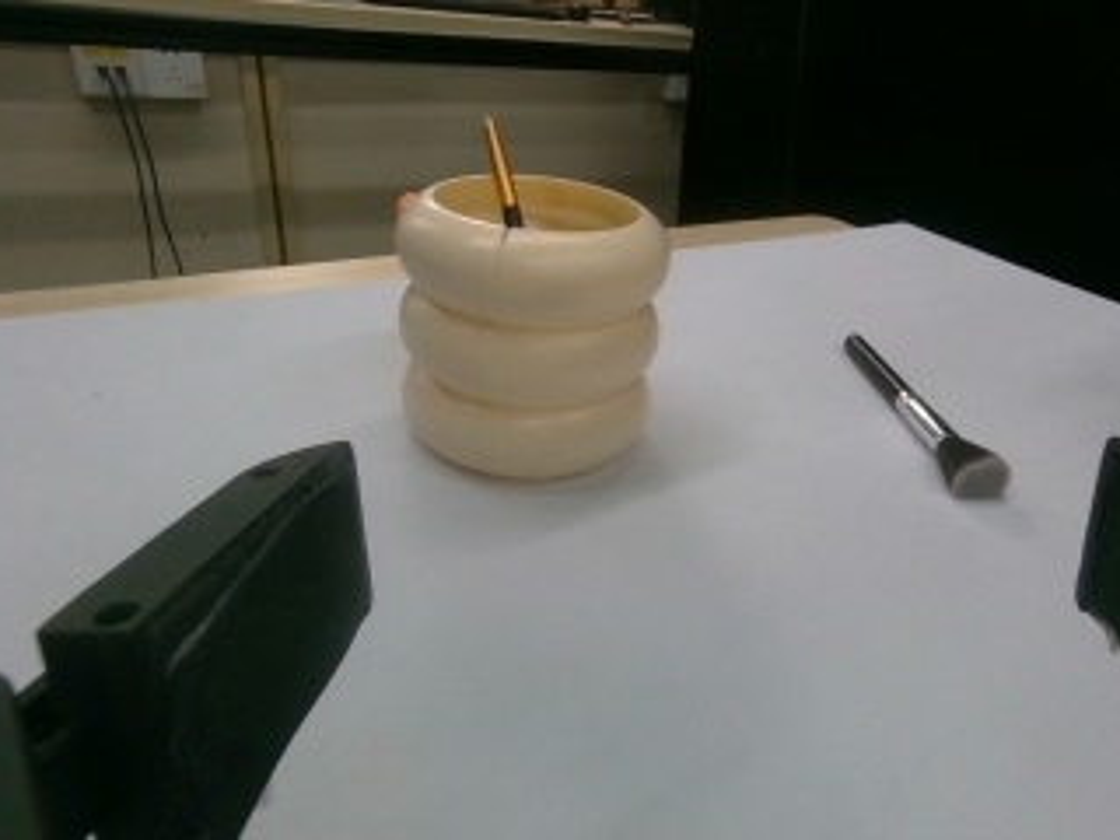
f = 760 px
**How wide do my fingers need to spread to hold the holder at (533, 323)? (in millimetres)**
About 96 mm across.

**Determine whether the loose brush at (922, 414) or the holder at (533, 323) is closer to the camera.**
The holder is nearer the lens.

